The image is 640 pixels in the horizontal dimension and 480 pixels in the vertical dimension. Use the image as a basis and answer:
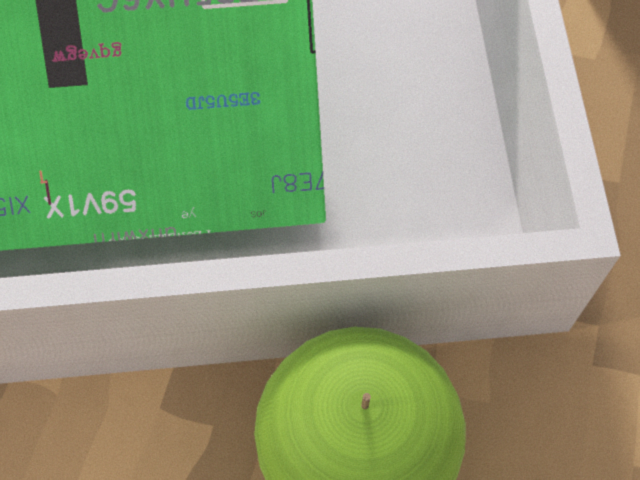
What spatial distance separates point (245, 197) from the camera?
1.246 ft

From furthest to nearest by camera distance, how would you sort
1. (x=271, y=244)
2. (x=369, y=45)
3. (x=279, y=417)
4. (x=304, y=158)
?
(x=369, y=45) > (x=271, y=244) > (x=304, y=158) > (x=279, y=417)

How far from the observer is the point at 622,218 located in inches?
17.34

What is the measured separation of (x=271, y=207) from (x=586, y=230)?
4.44 inches

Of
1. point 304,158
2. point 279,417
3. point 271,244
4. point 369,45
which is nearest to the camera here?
point 279,417

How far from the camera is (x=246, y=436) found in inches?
15.69

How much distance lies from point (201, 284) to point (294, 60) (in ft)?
0.28

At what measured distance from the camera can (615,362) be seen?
0.41 m

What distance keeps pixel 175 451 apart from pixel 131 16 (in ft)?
0.53

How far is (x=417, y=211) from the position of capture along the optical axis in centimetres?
43.7

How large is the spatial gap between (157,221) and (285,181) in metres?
0.05

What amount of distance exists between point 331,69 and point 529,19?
10.3cm

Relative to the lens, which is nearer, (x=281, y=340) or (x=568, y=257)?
(x=568, y=257)

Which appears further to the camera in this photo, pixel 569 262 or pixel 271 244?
pixel 271 244

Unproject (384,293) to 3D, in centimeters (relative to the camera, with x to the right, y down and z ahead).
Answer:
(2.2, 1.9, 36.0)

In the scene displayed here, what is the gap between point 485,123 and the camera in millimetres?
456

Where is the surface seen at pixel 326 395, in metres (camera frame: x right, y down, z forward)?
(0.002, 0.051, 0.337)

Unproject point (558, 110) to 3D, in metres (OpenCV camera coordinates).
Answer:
(0.086, -0.047, 0.374)

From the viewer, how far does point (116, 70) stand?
360mm

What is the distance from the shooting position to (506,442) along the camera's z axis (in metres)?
0.40

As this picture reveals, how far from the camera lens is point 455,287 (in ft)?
1.19

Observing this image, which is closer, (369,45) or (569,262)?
(569,262)
